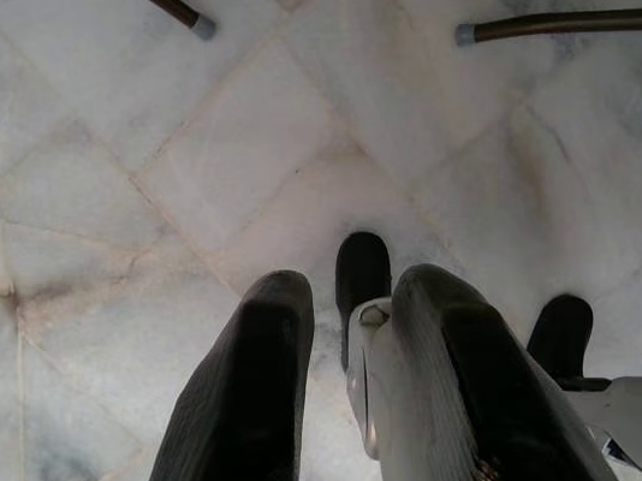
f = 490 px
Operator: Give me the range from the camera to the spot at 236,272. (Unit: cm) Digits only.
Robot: 65.2
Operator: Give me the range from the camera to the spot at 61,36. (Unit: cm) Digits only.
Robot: 64.3
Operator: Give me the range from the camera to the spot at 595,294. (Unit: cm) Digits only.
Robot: 66.9
